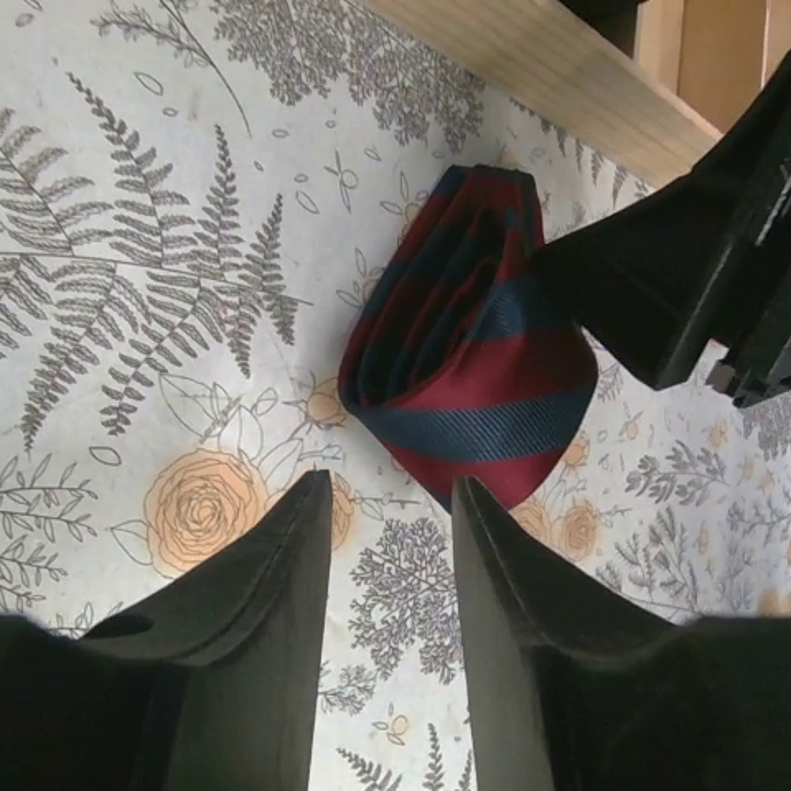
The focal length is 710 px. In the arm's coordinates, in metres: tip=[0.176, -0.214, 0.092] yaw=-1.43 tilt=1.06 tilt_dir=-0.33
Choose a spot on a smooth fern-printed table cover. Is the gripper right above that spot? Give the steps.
Smooth fern-printed table cover: at (65, 206)
Going straight down, the gripper lands at: (215, 466)
Offset right in the picture: about -0.044 m
Offset up in the picture: about 0.073 m
Picture right, in the arm's axes = (cos(yaw), sin(yaw)) = (cos(-1.43), sin(-1.43)) = (0.140, -0.990)
Picture up, in the arm's axes = (-sin(yaw), cos(yaw)) = (0.990, 0.140)
Move = offset right * picture right + offset up * picture up = -0.044 * (0.140, -0.990) + 0.073 * (0.990, 0.140) = (0.066, 0.054) m
Goal = tip + move = (0.176, -0.214) + (0.066, 0.054) = (0.242, -0.160) m
Distance to move = sqrt(0.066^2 + 0.054^2) = 0.085 m
Lined up (within 0.02 m)? 0.085 >= 0.02, so no
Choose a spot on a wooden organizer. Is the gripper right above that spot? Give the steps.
Wooden organizer: at (651, 106)
Going straight down, the gripper lands at: (215, 466)
Offset right in the picture: about 0.173 m
Offset up in the picture: about 0.147 m
Picture right, in the arm's axes = (cos(yaw), sin(yaw)) = (cos(-1.43), sin(-1.43)) = (0.140, -0.990)
Picture up, in the arm's axes = (-sin(yaw), cos(yaw)) = (0.990, 0.140)
Move = offset right * picture right + offset up * picture up = 0.173 * (0.140, -0.990) + 0.147 * (0.990, 0.140) = (0.170, -0.151) m
Goal = tip + move = (0.176, -0.214) + (0.170, -0.151) = (0.346, -0.365) m
Distance to move = sqrt(0.170^2 + (-0.151)^2) = 0.227 m
Lined up (within 0.02 m)? 0.227 >= 0.02, so no
